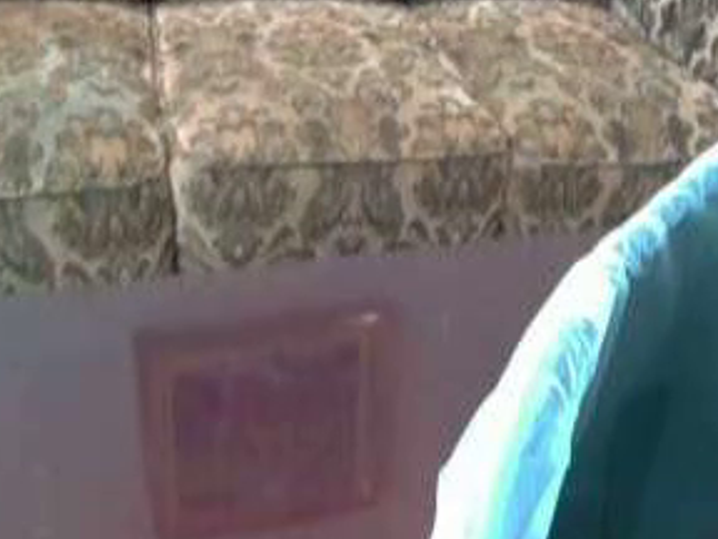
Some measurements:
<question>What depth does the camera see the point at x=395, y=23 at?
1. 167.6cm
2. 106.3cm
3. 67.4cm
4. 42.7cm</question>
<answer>1.</answer>
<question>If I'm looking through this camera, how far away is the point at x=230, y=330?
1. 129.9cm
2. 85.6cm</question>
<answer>2.</answer>
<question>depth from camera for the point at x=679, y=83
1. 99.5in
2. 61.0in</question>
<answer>2.</answer>
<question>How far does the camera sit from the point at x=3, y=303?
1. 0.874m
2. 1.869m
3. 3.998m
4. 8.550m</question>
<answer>1.</answer>
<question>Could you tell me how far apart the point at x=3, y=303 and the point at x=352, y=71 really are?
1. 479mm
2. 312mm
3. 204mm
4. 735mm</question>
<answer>4.</answer>
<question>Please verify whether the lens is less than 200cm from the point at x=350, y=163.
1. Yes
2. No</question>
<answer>1.</answer>
